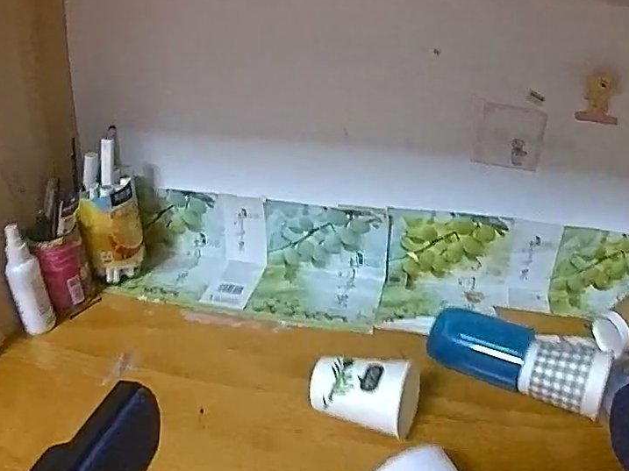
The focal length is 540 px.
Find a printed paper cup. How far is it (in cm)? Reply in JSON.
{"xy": [365, 394], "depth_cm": 45.5}
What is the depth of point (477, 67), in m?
0.55
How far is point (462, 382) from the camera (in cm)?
53.7
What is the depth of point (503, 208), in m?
0.63
